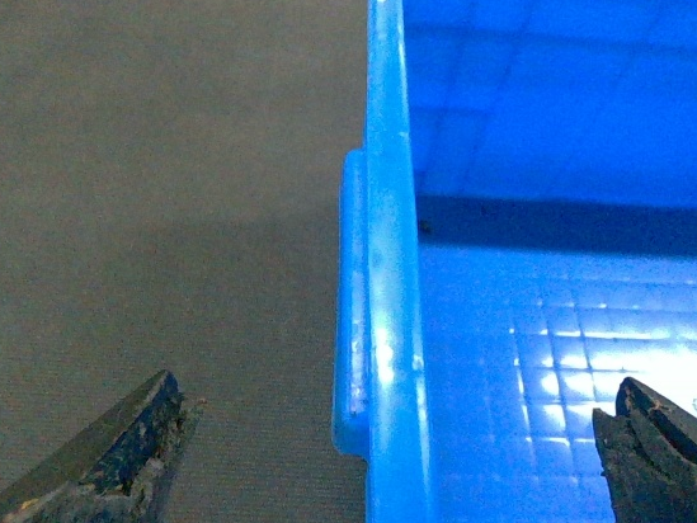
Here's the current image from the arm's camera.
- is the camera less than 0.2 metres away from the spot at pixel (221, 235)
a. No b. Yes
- a
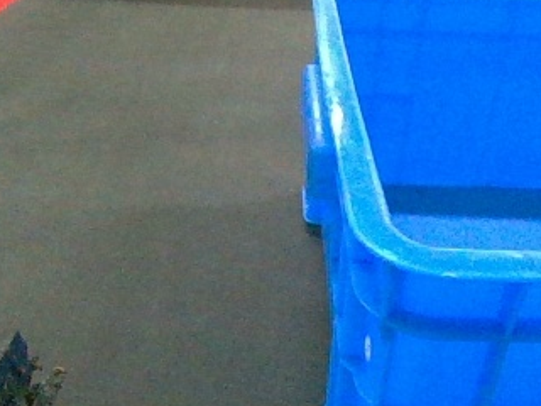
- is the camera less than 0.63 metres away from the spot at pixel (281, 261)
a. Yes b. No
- a
